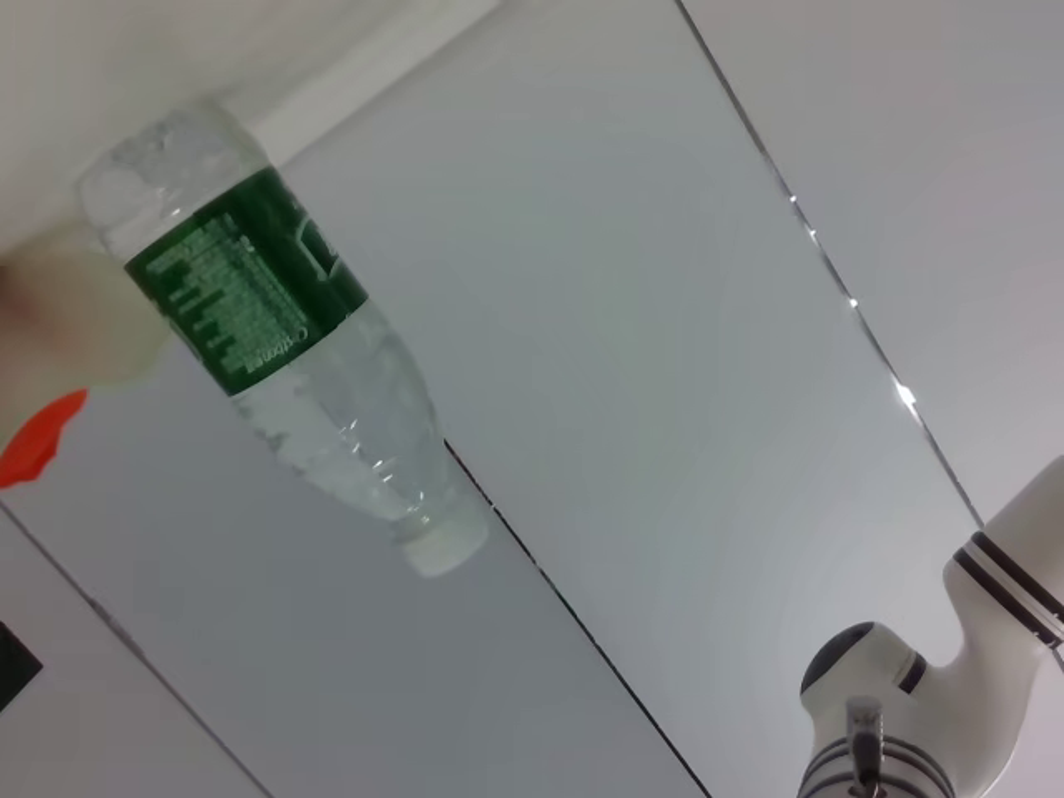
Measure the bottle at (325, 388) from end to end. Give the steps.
Physical size ≈ 17.6 cm
Edges: (135, 135), (458, 565)
Size in the image = √((458 − 135)² + (565 − 135)²) = 538 px
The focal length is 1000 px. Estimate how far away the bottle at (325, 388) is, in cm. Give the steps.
Distance = focal length × physical size / size in the image = 1000 × 17.6 / 538 = 32.7 cm
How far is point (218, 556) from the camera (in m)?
0.71
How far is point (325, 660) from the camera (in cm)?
75.2
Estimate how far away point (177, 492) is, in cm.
70.9
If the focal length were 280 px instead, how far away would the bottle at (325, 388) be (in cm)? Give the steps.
Distance = focal length × physical size / size in the image = 280 × 17.6 / 538 = 9.2 cm
